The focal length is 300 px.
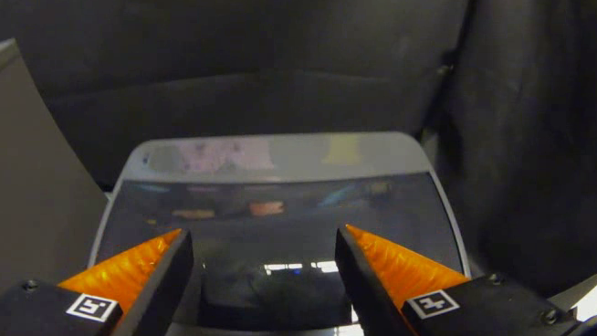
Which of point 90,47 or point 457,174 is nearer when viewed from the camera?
point 90,47

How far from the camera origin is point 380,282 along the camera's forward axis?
109mm

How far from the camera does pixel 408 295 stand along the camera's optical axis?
9.6cm

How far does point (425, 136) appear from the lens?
82.2 cm

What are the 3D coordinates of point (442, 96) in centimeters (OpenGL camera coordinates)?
(39.6, 20.3, -72.6)

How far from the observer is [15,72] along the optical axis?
6.26 inches

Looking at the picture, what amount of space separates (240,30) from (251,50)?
5.5 centimetres

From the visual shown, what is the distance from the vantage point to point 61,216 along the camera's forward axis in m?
0.233

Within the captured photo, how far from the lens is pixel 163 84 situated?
0.580 metres

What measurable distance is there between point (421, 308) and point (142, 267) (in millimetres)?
109

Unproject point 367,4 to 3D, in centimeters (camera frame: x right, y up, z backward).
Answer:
(15.3, 37.3, -51.3)

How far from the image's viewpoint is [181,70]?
564mm

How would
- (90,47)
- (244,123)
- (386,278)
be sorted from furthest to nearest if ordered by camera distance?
(244,123) > (90,47) > (386,278)

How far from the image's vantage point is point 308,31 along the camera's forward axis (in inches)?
21.42

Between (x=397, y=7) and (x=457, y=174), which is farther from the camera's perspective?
(x=457, y=174)

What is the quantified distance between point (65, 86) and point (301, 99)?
57.8 cm

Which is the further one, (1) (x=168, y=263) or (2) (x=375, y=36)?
(2) (x=375, y=36)

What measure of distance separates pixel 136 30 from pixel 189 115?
25.8 cm

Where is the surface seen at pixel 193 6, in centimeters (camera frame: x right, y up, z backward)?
(-19.5, 34.5, -46.2)

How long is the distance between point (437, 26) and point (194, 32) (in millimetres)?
549

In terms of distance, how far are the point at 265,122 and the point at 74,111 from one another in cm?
49.3

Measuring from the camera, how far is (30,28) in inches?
15.32

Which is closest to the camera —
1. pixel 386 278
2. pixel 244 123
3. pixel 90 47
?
pixel 386 278
